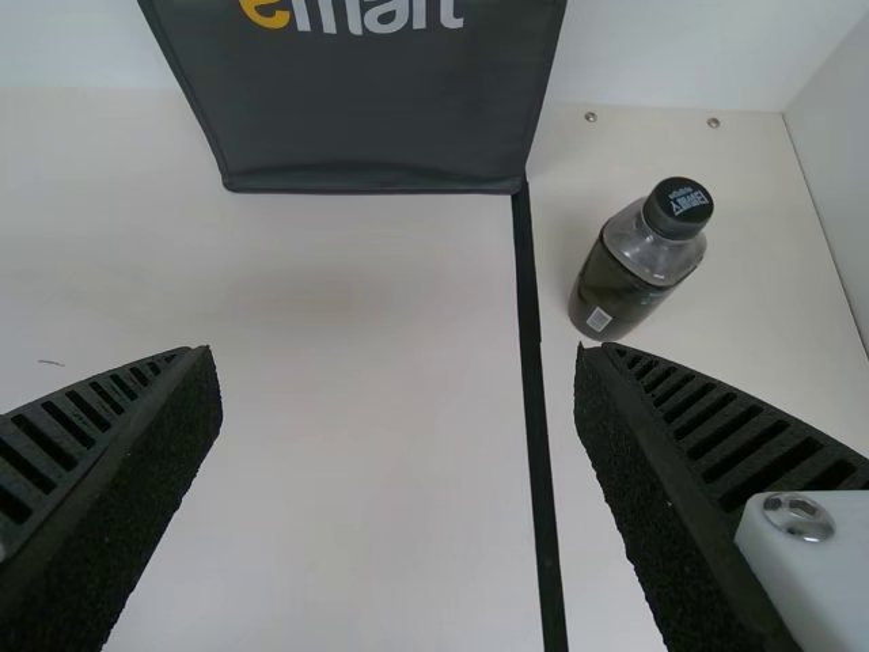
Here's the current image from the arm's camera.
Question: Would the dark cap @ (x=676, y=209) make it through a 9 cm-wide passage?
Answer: yes

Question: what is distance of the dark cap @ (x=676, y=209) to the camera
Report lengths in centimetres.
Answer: about 33.4 cm

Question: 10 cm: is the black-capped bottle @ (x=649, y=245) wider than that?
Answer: no

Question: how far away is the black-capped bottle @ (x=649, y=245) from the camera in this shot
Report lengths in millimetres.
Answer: about 356 mm

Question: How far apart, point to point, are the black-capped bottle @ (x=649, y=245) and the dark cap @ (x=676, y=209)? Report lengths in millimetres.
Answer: about 31 mm

